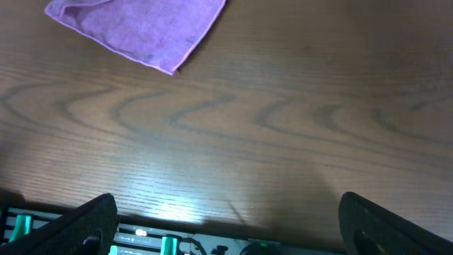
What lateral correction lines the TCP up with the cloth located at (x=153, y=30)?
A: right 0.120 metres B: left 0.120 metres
B

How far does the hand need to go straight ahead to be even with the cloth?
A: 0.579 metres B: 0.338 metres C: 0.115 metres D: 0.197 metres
B

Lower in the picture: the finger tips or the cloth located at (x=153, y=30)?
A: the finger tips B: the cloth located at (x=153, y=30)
A

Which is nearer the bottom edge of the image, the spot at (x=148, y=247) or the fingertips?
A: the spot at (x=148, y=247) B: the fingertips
A

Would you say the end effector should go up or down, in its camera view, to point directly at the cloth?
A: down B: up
B

